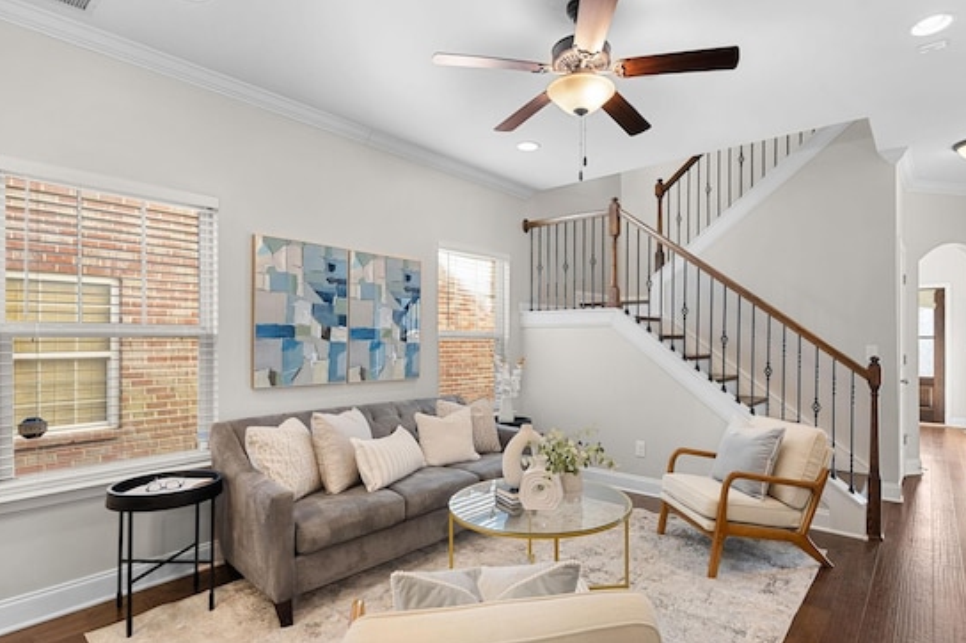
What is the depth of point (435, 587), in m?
1.238
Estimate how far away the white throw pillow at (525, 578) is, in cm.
131.7
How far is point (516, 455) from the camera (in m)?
3.088
